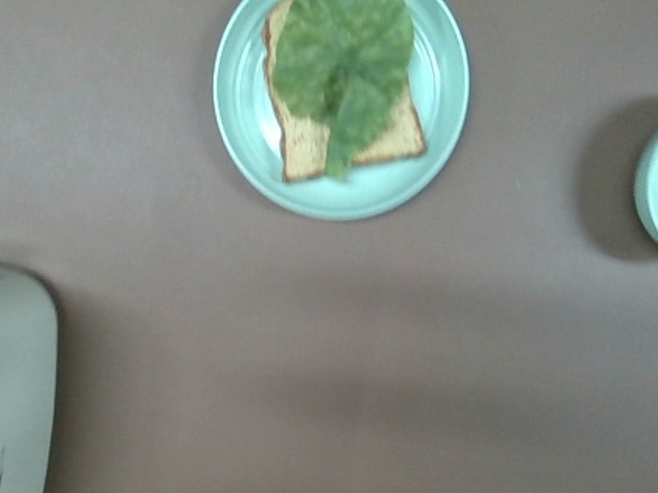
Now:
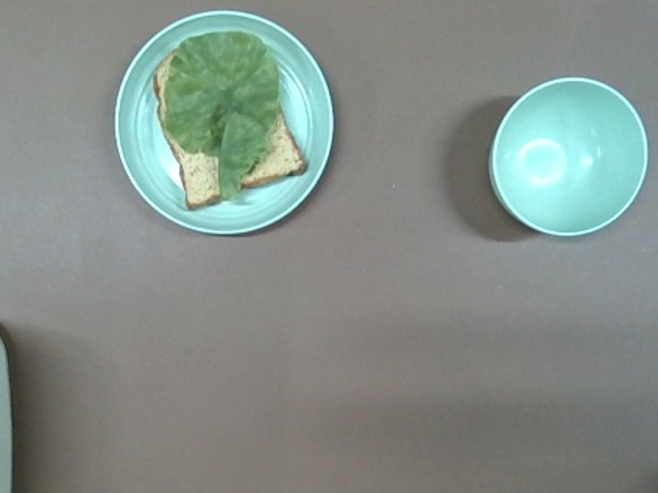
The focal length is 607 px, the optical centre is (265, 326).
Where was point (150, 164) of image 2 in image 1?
[245, 124]
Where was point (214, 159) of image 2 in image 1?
[323, 129]
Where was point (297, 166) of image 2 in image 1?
[415, 148]
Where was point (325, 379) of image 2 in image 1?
[406, 390]
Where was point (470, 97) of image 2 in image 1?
[623, 92]
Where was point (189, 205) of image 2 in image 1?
[285, 177]
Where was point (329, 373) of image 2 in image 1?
[412, 384]
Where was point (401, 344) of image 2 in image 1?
[497, 362]
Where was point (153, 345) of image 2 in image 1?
[221, 329]
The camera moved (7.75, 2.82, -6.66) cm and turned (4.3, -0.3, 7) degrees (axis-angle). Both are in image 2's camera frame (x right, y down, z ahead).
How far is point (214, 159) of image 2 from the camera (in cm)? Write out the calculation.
Same point in image 1: (323, 129)
Lens distortion: small
Without the rotation = (323, 129) rotated by (-4.3, 0.3, -7) degrees = (304, 172)
Parallax in x = 304 - 214 = 90 px
Pixels from centre = 304 - 265 = 39 px
Depth = (focal length * move right - pixels from centre * move ahead) / parallax = (607 * 7.75 - 39 * (-6.66)) / 90 = (4704.25 - (-259.74)) / 90 = 4963.99 / 90 = 55.2 cm
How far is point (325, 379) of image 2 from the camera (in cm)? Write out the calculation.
Same point in image 1: (406, 390)
Lens distortion: small
Without the rotation = (406, 390) rotated by (-4.3, 0.3, -7) degrees = (420, 418)
Parallax in x = 420 - 325 = 95 px
Pixels from centre = 420 - 265 = 155 px
Depth = (focal length * move right - pixels from centre * move ahead) / parallax = (607 * 7.75 - 155 * (-6.66)) / 95 = (4704.25 - (-1032.3)) / 95 = 5736.55 / 95 = 60.4 cm
